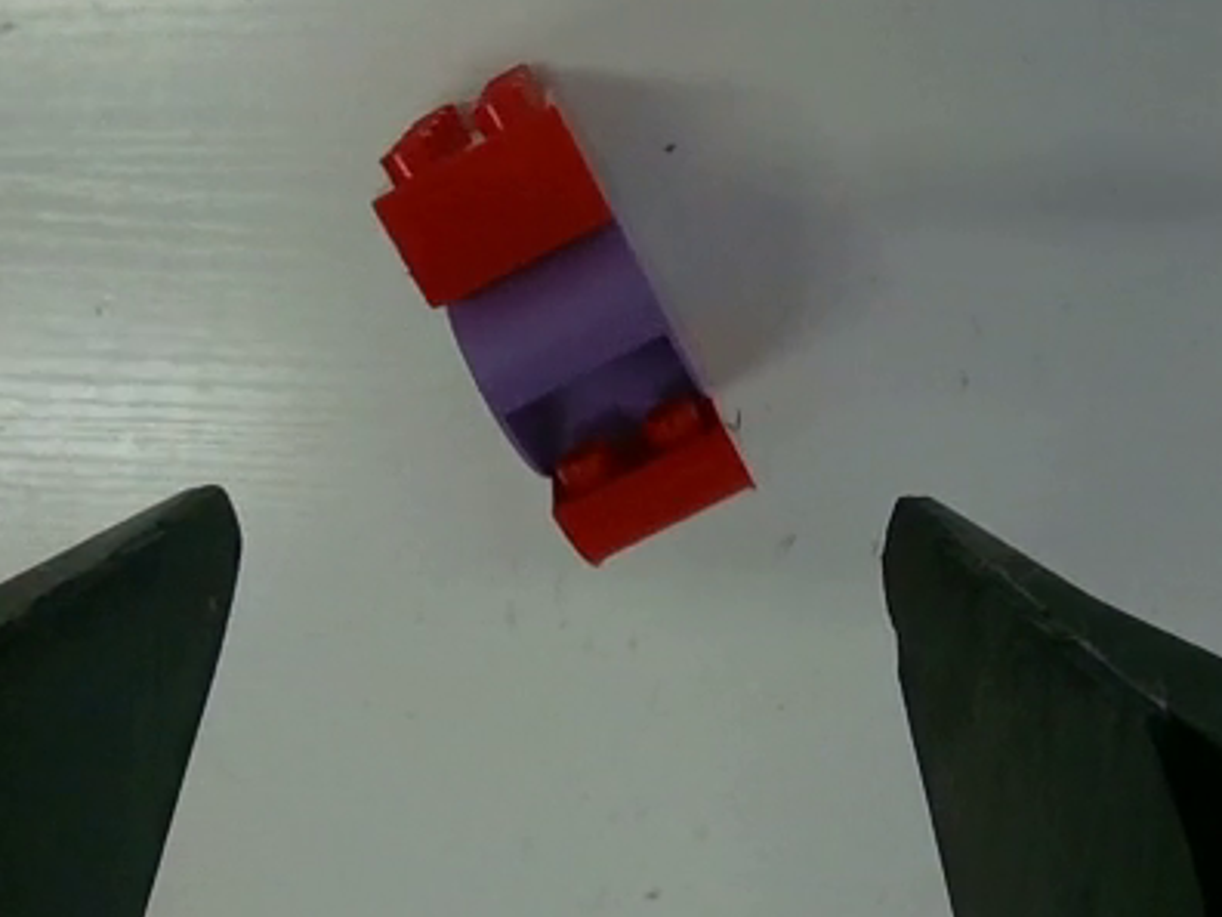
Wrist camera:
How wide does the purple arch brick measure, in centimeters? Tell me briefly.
My estimate is 3.0 centimetres.

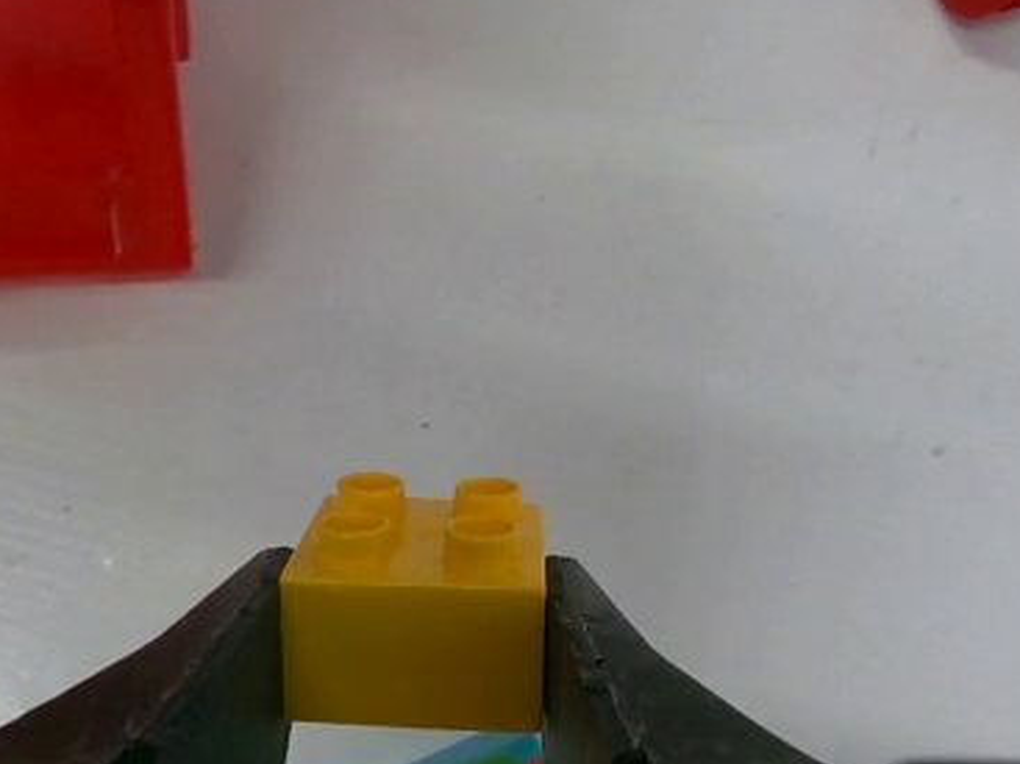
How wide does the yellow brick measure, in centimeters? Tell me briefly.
My estimate is 2.9 centimetres.

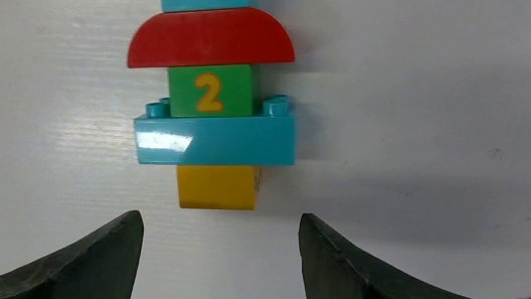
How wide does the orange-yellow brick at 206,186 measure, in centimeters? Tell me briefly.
My estimate is 1.8 centimetres.

